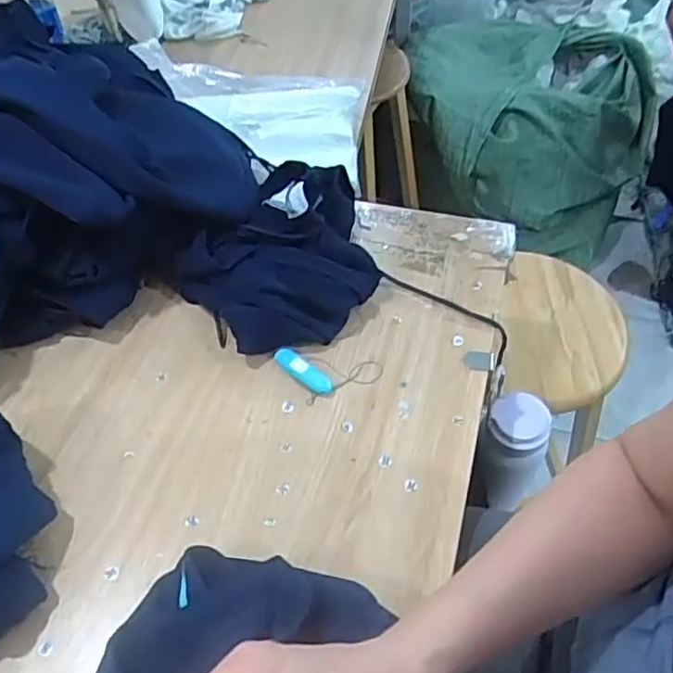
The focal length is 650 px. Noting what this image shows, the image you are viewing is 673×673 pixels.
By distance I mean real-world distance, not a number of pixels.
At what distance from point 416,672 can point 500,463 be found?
17.11 inches

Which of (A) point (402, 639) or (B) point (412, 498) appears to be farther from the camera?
(B) point (412, 498)

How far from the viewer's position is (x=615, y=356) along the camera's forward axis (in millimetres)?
852

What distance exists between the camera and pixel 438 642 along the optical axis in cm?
30.9

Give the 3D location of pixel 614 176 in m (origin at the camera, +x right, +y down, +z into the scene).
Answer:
(0.676, -0.389, 1.573)

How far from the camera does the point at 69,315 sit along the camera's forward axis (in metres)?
0.650

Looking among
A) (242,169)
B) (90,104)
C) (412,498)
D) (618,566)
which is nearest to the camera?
(618,566)

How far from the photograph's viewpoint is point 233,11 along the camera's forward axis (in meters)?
1.153

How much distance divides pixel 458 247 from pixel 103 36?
32.11 inches

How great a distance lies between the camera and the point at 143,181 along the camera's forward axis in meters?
0.620

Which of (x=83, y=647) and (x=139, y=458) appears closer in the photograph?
(x=83, y=647)

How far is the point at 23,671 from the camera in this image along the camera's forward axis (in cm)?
47.3

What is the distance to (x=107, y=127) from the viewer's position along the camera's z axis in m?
0.631

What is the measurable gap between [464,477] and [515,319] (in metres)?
0.382

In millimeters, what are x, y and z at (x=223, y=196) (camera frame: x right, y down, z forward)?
(-113, -140, 651)

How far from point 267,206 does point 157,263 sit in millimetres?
141

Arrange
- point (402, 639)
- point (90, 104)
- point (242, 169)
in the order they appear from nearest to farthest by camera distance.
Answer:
point (402, 639) → point (90, 104) → point (242, 169)

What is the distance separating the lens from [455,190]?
1528 millimetres

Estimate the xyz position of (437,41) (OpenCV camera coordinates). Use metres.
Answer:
(0.235, -0.689, 1.509)

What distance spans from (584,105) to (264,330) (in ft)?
3.941

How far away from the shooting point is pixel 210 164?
68.4cm

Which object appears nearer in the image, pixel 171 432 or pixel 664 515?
pixel 664 515

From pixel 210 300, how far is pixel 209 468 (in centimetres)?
17.8
